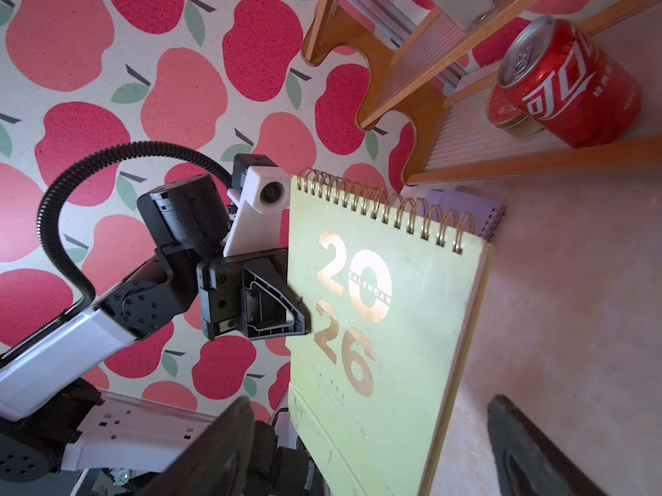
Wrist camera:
The true length of the red can at column 561, row 78, not its pixel size, is 12.3 cm.
In the real scene, the red can at column 561, row 78 and the yellow-green calendar at column 390, row 286 are separated by 22.1 cm, point to point.
Seen from the camera, the red can at column 561, row 78 lies at a depth of 23.0 cm.
